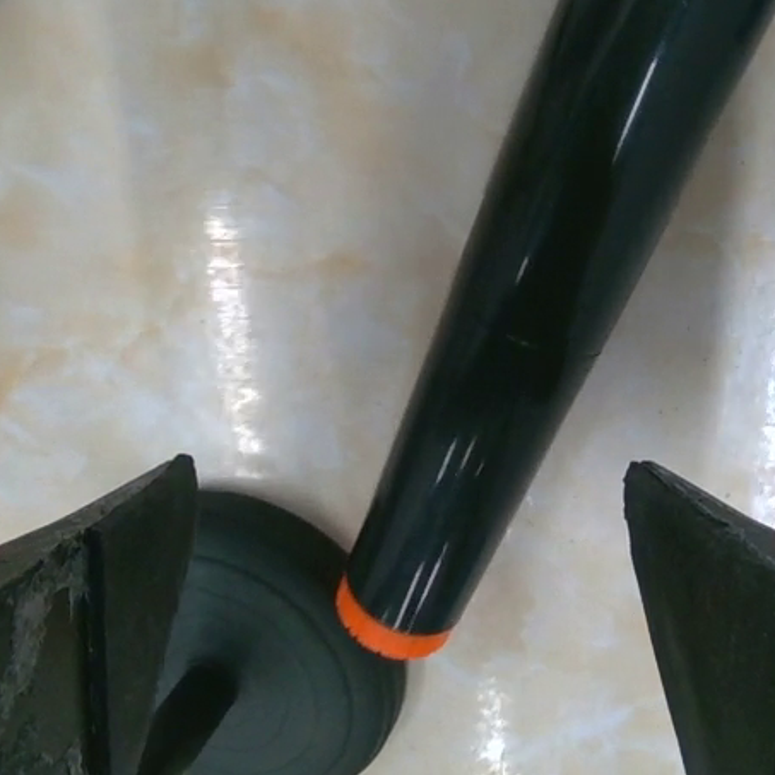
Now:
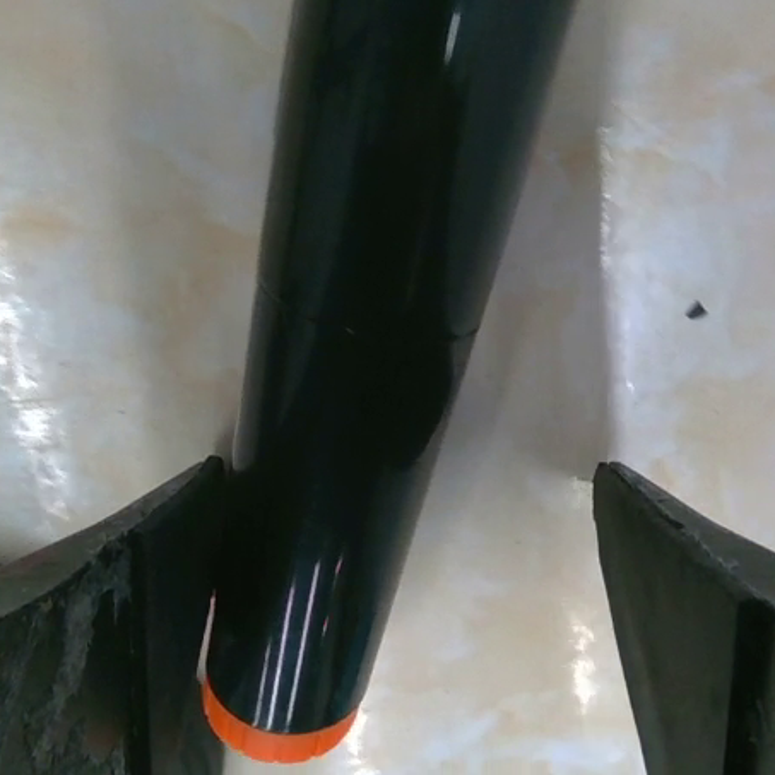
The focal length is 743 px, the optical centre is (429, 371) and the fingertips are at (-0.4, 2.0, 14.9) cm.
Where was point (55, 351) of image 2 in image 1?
[343, 354]
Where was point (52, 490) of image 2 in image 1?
[320, 453]
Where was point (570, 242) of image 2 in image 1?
[736, 313]
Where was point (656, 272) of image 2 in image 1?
out of view
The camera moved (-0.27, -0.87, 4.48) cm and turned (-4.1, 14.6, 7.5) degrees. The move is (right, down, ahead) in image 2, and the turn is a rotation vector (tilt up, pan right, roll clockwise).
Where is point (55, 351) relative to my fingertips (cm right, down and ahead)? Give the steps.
Same point in image 1: (343, 354)
Lens distortion: small
With the camera's turn undone = (343, 354) rotated by (4.1, -14.6, -7.5) degrees = (135, 323)
Disparity in x = 135 − 55 = 80 px
Pixels from centre = 135 − 429 = -294 px
Depth = (focal length × move right − pixels from centre × move ahead) ÷ disparity = (743 × (-0.27) − (-294) × 4.48) ÷ 80 = (-200.61 − (-1317.12)) ÷ 80 = 1116.51 ÷ 80 = 14.0 cm
Right of the camera = (x − centre x) × depth ÷ focal length = (55 − 429) × 14.0 ÷ 743 = -7.0 cm
Down from the camera = (y − centre y) × depth ÷ focal length = (351 − 371) × 14.0 ÷ 743 = -0.4 cm
From the fingertips = (right, down, depth) − fingertips = (-7.0, -0.4, 14.0) − (-0.4, 2.0, 14.9) = (-6.6, -2.4, -0.9) cm
Would closing now pinch that exact spot? no
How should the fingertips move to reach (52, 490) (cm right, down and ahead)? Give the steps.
Same point in image 1: (320, 453)
Lens distortion: small
With the camera's turn undone = (320, 453) rotated by (4.1, -14.6, -7.5) degrees = (126, 431)
Disparity in x = 126 − 52 = 74 px
Pixels from centre = 126 − 429 = -303 px
Depth = (focal length × move right − pixels from centre × move ahead) ÷ disparity = (743 × (-0.27) − (-303) × 4.48) ÷ 74 = (-200.61 − (-1357.44)) ÷ 74 = 1156.83 ÷ 74 = 15.6 cm
Right of the camera = (x − centre x) × depth ÷ focal length = (52 − 429) × 15.6 ÷ 743 = -7.9 cm
Down from the camera = (y − centre y) × depth ÷ focal length = (490 − 371) × 15.6 ÷ 743 = 2.5 cm
From the fingertips = (right, down, depth) − fingertips = (-7.9, 2.5, 15.6) − (-0.4, 2.0, 14.9) = (-7.5, 0.5, 0.7) cm
Would closing now pinch that exact spot? no
